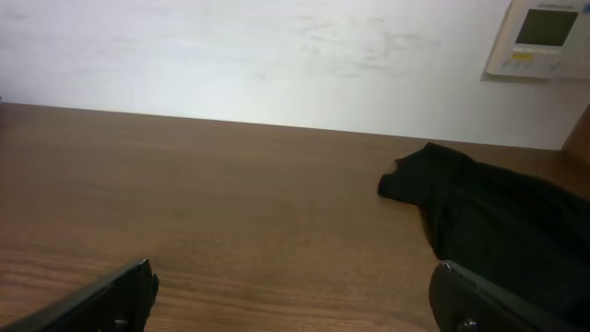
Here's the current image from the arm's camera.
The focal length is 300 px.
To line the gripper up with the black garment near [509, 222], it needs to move 276 mm right.
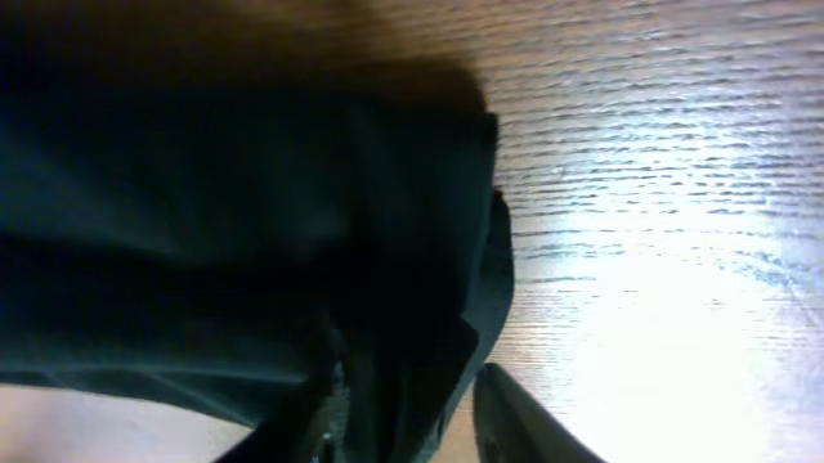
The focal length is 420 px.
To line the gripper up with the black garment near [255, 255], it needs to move 43 mm left.
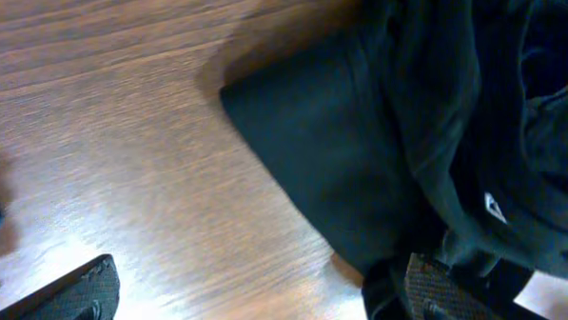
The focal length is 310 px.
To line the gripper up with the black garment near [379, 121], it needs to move 60 mm right.
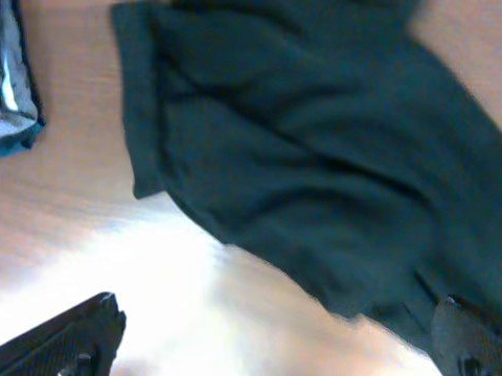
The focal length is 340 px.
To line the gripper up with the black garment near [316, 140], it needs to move 34 mm right.
